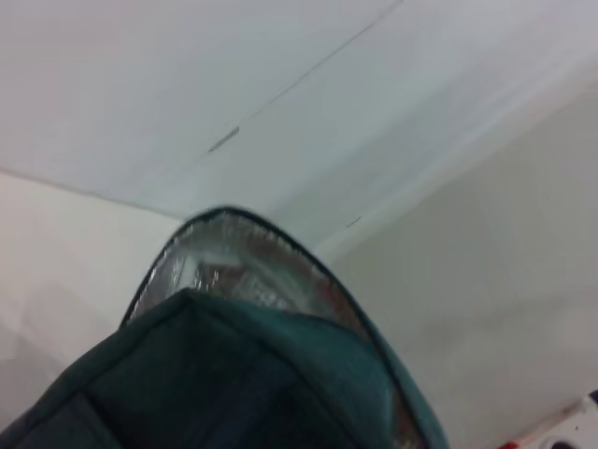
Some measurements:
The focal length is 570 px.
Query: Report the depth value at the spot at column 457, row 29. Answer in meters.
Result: Depth: 0.654 meters.
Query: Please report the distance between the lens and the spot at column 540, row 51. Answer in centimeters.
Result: 87.7 centimeters from the camera.
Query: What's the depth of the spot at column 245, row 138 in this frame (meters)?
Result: Around 0.620 meters.
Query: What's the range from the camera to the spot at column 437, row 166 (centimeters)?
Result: The spot at column 437, row 166 sits about 119.7 centimeters away.
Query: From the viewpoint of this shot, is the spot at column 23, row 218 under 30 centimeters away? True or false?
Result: False
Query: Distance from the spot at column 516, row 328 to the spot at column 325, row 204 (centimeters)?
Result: Estimated: 67.1 centimeters.
